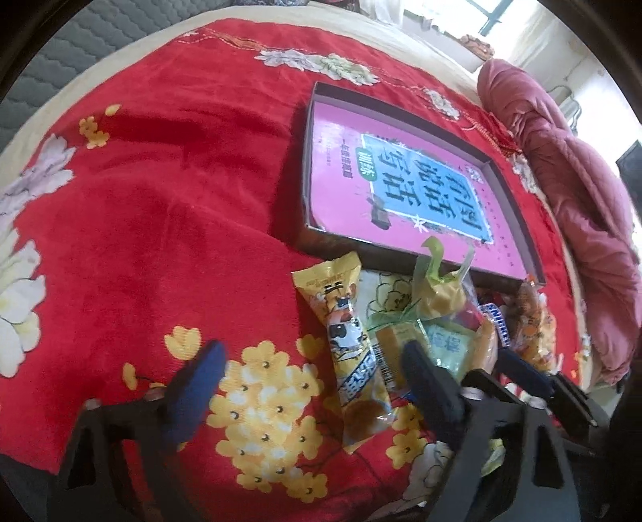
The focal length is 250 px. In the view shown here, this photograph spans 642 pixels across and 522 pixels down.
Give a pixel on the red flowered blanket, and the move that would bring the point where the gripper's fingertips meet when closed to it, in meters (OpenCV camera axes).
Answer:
(161, 201), offset (-0.097, -0.081, -0.002)

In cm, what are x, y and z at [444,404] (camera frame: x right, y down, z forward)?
(4.5, 4.5, 6.9)

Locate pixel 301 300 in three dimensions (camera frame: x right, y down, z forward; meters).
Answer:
(-0.009, 0.015, 0.144)

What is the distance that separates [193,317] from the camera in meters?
0.116

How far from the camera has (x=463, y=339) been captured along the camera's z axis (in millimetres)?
143

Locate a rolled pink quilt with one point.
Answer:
[562,181]

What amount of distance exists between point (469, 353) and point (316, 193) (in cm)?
16.0

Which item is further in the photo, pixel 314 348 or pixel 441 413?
pixel 314 348

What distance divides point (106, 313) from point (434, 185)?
315 mm

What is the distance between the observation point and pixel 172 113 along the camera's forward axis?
0.515 feet

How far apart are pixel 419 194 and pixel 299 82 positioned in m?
0.219

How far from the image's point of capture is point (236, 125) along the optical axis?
0.593ft

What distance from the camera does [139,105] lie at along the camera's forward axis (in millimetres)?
144

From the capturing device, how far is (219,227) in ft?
0.438

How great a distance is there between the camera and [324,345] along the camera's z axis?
141mm

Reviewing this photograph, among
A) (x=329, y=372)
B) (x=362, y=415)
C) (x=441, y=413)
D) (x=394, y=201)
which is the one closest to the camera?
(x=441, y=413)

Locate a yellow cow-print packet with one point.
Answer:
(353,345)

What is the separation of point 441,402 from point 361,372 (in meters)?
0.049

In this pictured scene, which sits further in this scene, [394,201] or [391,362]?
[394,201]

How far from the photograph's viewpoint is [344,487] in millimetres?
100
